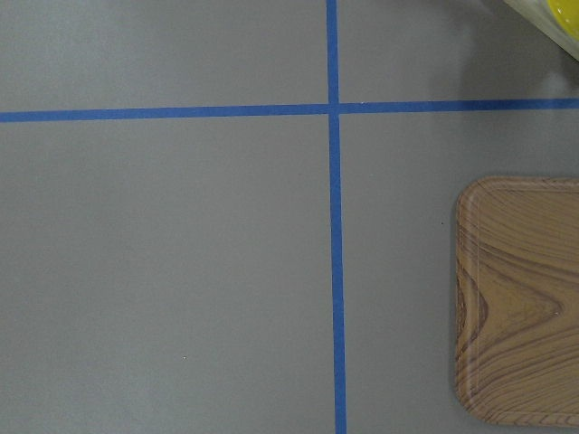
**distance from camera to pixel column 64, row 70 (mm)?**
408 millimeters

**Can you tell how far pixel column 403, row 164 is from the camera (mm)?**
393 millimeters

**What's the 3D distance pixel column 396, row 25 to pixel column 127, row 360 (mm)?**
406 millimeters

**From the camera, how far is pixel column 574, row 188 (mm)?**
373 millimeters

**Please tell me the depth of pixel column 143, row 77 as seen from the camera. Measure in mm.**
405 millimeters

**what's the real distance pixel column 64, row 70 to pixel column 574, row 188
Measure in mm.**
490 millimeters

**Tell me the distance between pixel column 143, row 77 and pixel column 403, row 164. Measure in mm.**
263 millimeters

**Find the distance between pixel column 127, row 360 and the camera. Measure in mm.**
392 millimeters

